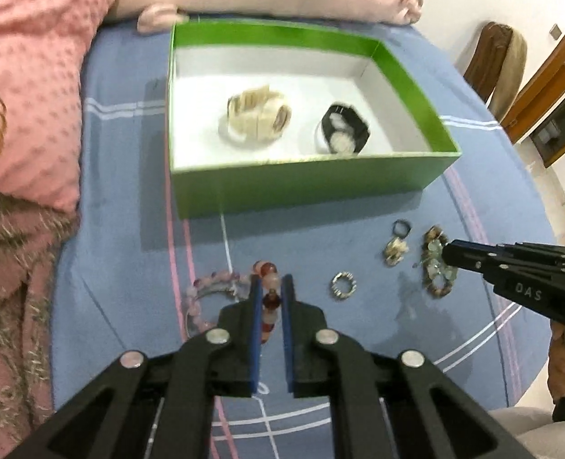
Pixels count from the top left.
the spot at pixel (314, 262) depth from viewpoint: 9.3 in
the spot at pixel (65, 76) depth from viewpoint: 7.4 in
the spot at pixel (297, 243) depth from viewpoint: 9.5 in
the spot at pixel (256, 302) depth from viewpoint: 4.0 in
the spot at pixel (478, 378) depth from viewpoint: 8.8 in
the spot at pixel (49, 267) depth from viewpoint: 6.4 in
